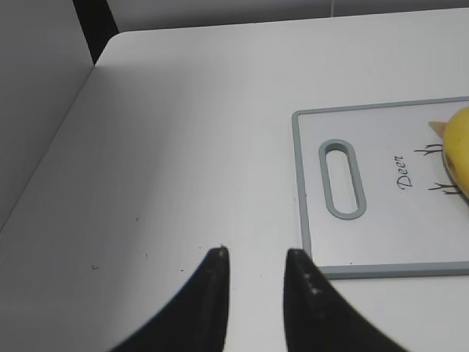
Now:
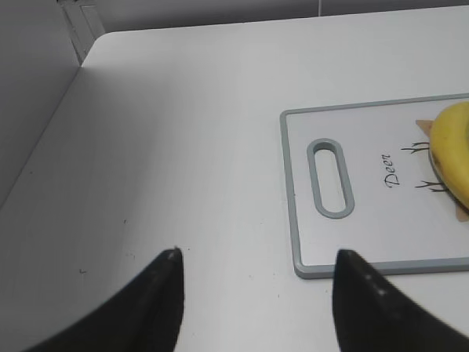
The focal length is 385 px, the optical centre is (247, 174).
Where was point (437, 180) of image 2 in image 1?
[450, 183]
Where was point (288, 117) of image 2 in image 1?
[300, 117]
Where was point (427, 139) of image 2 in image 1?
[441, 141]
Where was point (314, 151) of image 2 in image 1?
[326, 152]
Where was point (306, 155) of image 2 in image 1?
[317, 156]
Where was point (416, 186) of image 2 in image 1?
[428, 189]
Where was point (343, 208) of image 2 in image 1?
[355, 209]
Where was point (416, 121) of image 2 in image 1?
[430, 123]
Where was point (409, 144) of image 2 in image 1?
[422, 146]
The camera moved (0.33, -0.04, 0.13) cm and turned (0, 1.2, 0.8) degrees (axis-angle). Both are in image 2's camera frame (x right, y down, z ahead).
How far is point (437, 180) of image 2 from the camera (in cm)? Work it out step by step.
Match in image 1: (450, 183)
Lens distortion: small
Corrected for the turn = (450, 183) rotated by (0, -1.2, -0.8) degrees = (440, 180)
Disparity in x = 440 - 437 = 3 px, too small to triangulate
Depth ≈ 39.8 cm
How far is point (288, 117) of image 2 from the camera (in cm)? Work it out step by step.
Match in image 1: (300, 117)
Lens distortion: small
Corrected for the turn = (300, 117) rotated by (0, -1.2, -0.8) degrees = (291, 116)
Disparity in x = 291 - 288 = 3 px, too small to triangulate
Depth ≈ 48.2 cm
